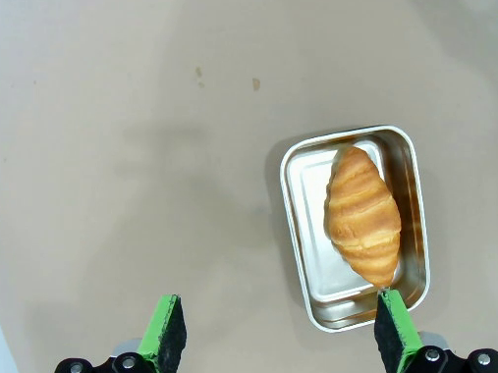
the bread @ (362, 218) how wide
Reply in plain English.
Measured across, the bread @ (362, 218) comes to 6.8cm.

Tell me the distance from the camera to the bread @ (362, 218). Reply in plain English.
The camera is separated from the bread @ (362, 218) by 32.0cm.

